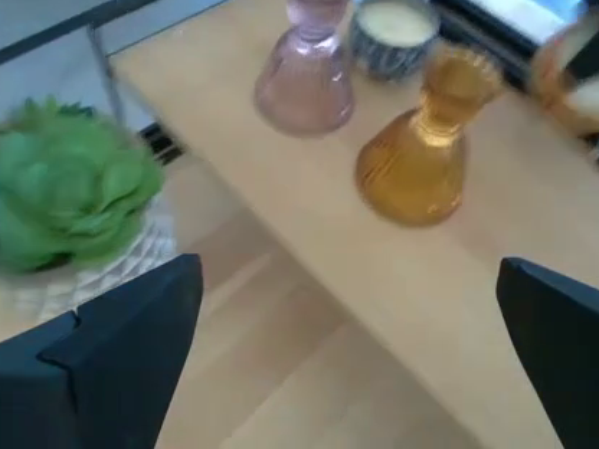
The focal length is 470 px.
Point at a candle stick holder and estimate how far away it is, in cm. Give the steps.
Position in the image: (411, 166)
Edges: (395, 221), (454, 48)
Apparent size = sqrt((454 - 395)^2 + (221 - 48)^2) = 183 px
True size: about 10.1 cm
Distance from the camera = focal length * true size / apparent size = 470 * 10.1 / 183 = 25.9 cm
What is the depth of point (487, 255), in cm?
27.6
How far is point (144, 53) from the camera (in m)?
0.33
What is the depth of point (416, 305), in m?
0.25
